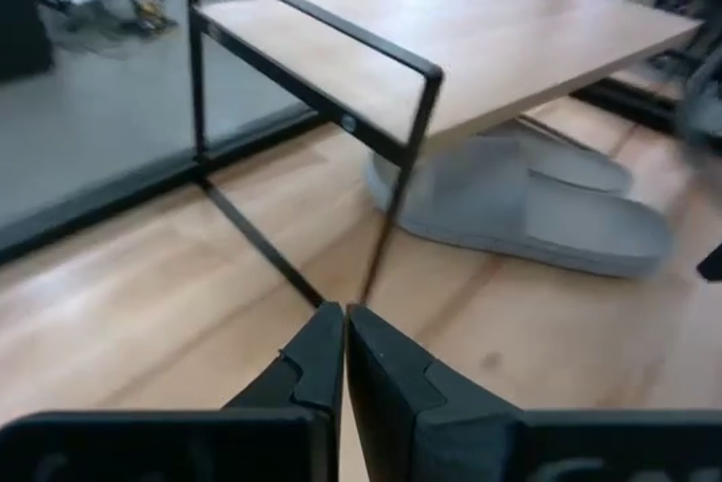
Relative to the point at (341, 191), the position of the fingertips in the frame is lower.
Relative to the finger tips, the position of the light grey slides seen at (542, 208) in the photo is higher.
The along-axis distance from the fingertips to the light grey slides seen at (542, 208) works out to 266 millimetres.
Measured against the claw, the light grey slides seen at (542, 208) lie right.
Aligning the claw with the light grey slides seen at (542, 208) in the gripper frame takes 195 millimetres to the right and 42 millimetres down.
